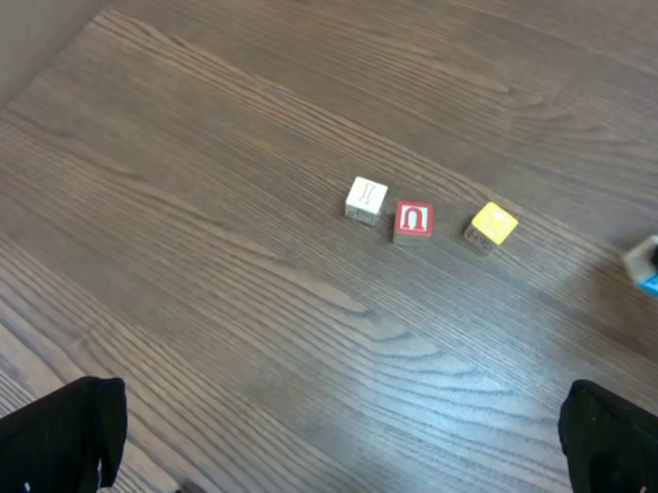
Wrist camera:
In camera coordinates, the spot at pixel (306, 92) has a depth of 47.3 cm.
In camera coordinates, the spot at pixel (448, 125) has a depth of 45.3 cm.
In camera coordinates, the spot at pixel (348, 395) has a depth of 36.7 cm.
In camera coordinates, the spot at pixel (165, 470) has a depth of 35.2 cm.
